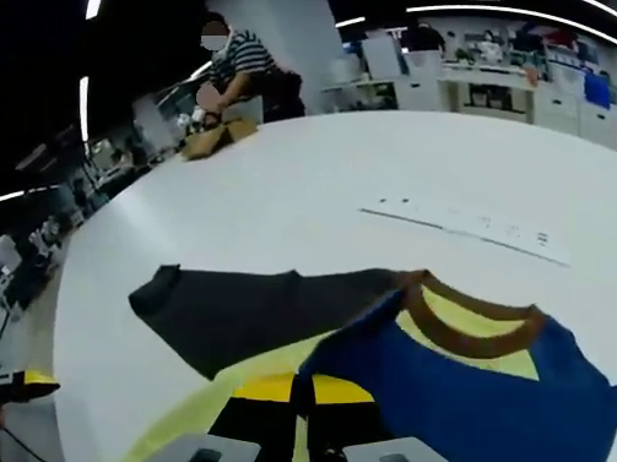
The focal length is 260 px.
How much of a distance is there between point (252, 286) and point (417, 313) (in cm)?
18.6

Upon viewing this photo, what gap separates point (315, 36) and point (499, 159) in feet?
9.02

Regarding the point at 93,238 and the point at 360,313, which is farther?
the point at 93,238

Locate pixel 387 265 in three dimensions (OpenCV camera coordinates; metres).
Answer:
(0.083, 0.035, 0.265)

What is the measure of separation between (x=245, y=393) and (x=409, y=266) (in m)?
0.22

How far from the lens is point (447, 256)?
0.25m

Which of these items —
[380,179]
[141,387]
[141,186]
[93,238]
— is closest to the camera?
[141,387]

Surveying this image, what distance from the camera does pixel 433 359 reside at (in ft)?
0.53

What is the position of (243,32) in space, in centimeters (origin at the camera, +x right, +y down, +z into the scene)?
(-34.8, -115.1, 113.4)

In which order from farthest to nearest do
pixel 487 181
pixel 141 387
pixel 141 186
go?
pixel 141 186
pixel 487 181
pixel 141 387

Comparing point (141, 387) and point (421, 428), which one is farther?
point (141, 387)

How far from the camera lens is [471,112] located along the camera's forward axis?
3.05m

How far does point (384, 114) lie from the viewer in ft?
2.62

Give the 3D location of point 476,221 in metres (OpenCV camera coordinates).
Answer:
(0.210, -0.016, 0.277)

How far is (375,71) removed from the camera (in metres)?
1.89

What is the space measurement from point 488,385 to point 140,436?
308 millimetres

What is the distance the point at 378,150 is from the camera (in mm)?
537

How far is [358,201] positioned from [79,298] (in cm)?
62.8

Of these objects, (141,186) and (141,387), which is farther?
(141,186)

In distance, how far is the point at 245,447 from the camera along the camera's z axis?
0.160 feet

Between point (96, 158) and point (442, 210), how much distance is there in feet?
18.68

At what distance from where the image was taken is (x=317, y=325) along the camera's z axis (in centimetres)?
22.6

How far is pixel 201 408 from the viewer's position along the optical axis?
175 mm
